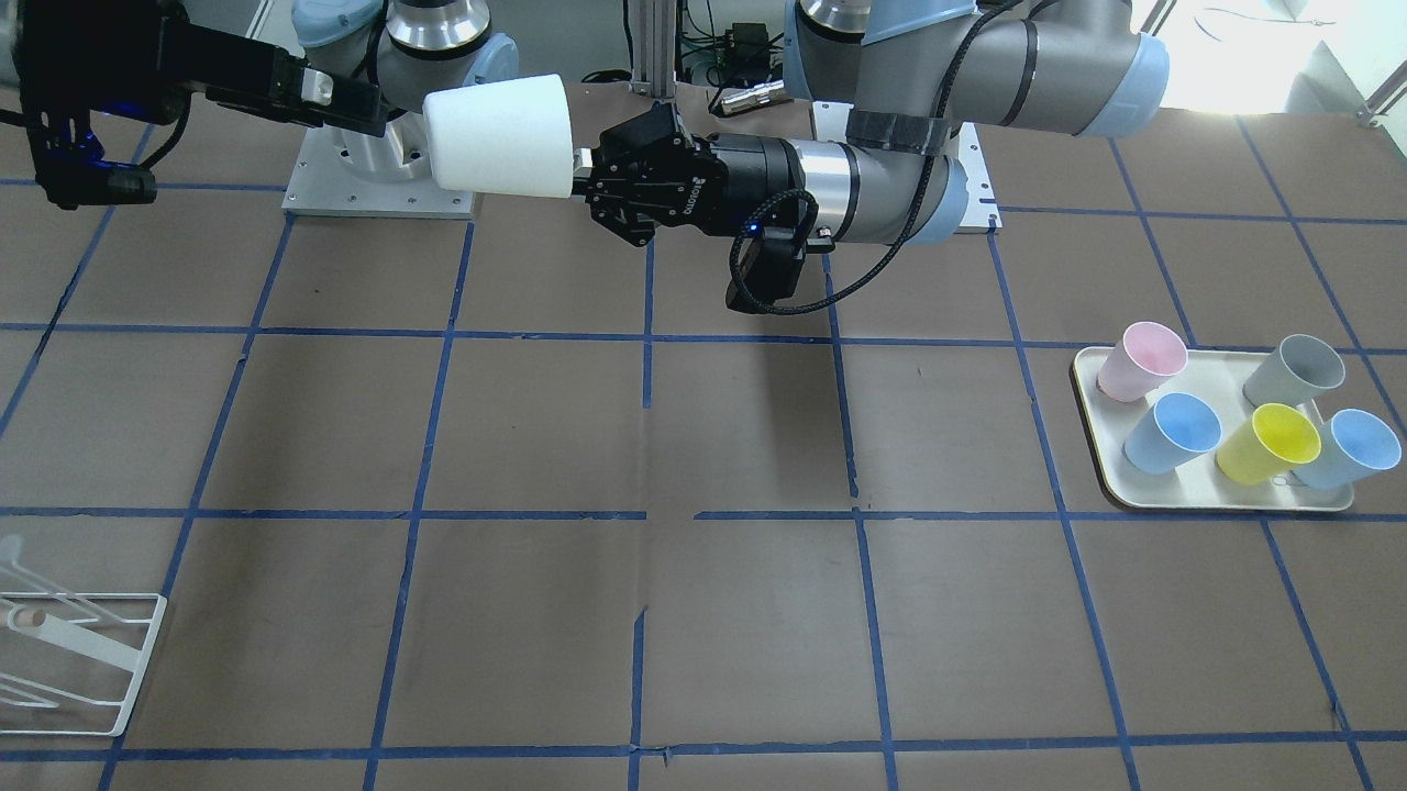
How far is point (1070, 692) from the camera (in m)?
0.78
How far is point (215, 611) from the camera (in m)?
0.78
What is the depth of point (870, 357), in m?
0.97
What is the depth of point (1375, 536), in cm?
87.7
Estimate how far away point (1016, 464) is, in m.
0.90
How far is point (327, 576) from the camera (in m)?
0.80
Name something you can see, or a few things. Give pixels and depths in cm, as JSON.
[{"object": "cream plastic tray", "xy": [1199, 442], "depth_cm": 87.3}, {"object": "grey plastic cup", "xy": [1300, 369], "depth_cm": 92.2}, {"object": "yellow plastic cup", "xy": [1274, 438], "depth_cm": 88.2}, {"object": "white wire cup rack", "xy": [73, 663], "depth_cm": 74.3}, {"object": "silver cylinder connector", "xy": [765, 93], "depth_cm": 117.7}, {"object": "aluminium frame post", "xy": [654, 22], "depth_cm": 109.2}]
